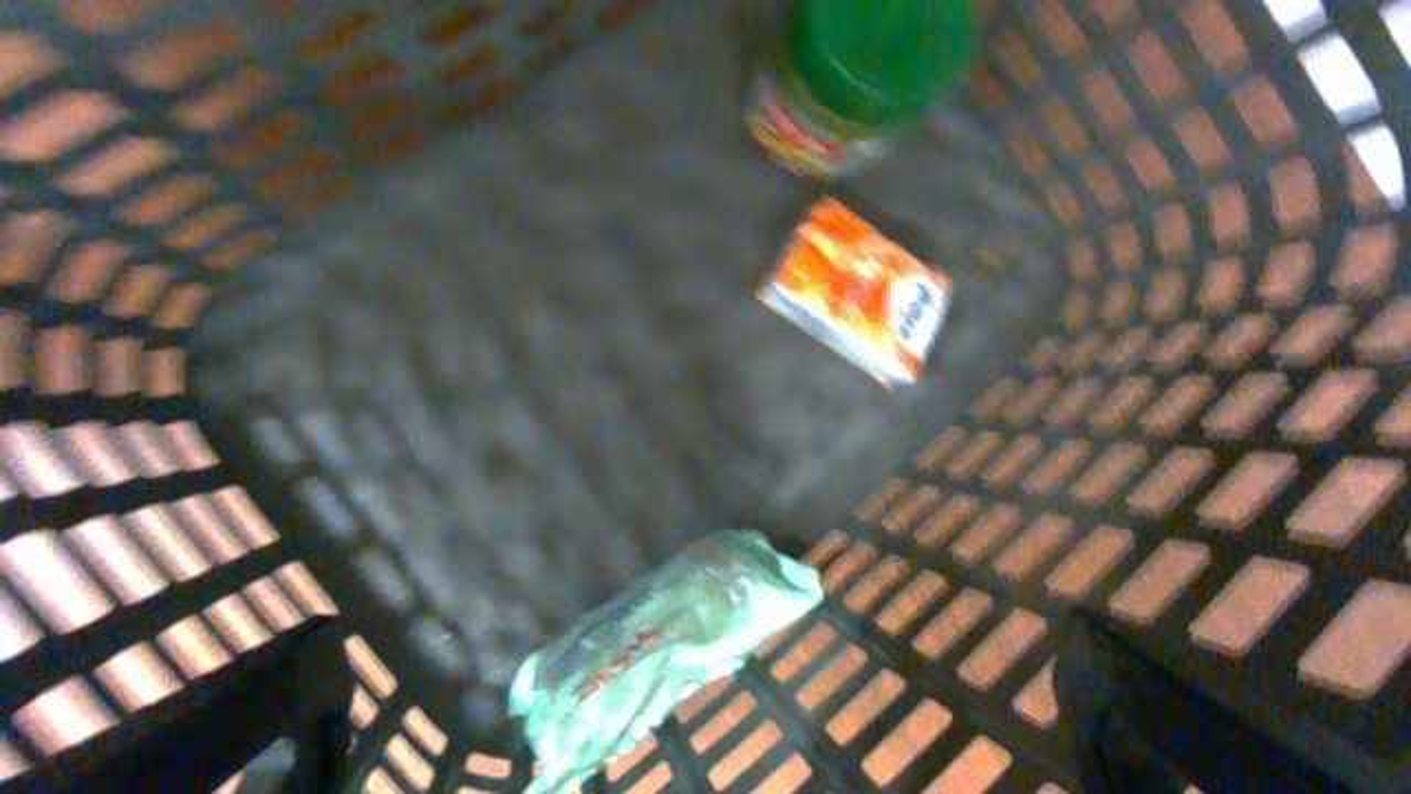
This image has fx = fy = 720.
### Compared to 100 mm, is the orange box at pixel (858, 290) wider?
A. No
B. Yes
A. No

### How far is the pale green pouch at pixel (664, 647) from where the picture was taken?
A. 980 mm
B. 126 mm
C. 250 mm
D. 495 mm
C. 250 mm

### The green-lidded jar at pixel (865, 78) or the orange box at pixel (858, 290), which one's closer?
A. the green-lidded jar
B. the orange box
A. the green-lidded jar

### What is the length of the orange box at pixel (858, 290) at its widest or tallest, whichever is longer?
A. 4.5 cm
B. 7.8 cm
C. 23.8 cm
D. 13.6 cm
B. 7.8 cm

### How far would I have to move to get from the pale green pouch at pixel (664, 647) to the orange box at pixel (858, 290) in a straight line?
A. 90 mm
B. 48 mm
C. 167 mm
C. 167 mm

